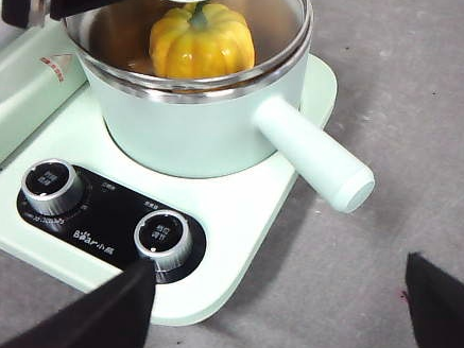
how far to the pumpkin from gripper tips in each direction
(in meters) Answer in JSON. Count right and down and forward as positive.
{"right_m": -0.057, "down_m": -0.024, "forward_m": 0.253}

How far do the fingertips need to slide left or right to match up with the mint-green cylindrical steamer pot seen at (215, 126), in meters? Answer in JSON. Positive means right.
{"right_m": -0.040}

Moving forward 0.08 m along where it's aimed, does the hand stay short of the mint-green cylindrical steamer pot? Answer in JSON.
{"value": true}

